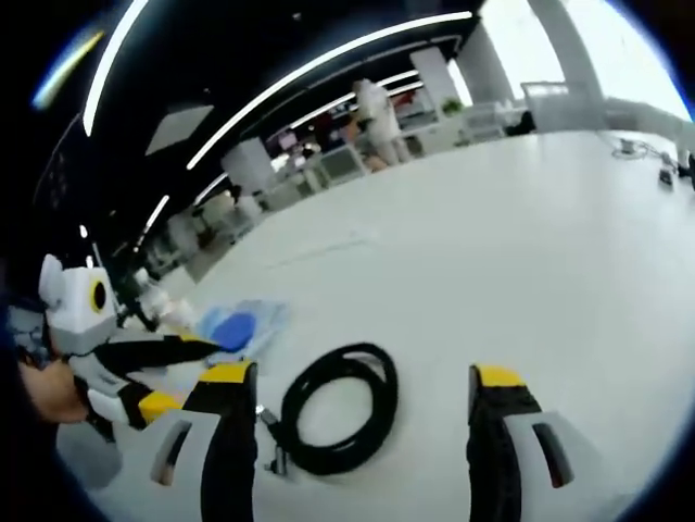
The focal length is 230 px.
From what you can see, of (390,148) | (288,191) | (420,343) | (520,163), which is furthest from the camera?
(288,191)

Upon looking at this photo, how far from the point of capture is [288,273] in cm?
41.2

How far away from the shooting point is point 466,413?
0.113 metres

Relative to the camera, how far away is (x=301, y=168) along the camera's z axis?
135.88 inches

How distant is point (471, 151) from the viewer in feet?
2.100

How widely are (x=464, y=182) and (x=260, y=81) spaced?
13.534ft

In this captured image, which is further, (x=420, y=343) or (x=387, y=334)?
(x=387, y=334)

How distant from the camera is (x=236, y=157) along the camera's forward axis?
4.747 m

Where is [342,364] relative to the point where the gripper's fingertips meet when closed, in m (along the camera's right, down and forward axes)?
(-0.025, 0.028, 0.053)

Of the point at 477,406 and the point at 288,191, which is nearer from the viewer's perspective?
the point at 477,406

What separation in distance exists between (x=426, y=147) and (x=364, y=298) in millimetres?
2960

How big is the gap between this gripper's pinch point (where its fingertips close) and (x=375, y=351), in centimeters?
5.2

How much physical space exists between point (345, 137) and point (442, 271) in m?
2.474

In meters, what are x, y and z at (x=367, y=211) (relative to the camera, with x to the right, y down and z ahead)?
(0.020, -0.122, 0.511)

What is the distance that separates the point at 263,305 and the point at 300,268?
4.38 inches

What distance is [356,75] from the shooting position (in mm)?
3990

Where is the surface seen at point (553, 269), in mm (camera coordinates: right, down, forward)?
(190, 4, 165)

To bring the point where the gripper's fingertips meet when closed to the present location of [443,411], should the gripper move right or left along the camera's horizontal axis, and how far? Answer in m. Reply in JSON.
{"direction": "right", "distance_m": 0.045}

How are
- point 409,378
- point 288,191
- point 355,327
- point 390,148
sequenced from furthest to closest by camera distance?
point 288,191 > point 390,148 > point 355,327 > point 409,378

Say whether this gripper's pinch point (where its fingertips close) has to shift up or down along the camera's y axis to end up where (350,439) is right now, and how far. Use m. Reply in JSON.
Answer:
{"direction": "down", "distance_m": 0.060}

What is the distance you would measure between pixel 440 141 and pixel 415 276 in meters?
2.961

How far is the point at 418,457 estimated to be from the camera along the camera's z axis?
0.102 meters

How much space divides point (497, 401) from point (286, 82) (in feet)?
14.894

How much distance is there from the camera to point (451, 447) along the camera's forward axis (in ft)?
0.323

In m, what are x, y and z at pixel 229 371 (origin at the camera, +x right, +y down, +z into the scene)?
(-0.061, 0.050, 0.088)

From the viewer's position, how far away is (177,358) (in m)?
0.163

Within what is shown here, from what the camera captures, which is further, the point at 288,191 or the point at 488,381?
the point at 288,191
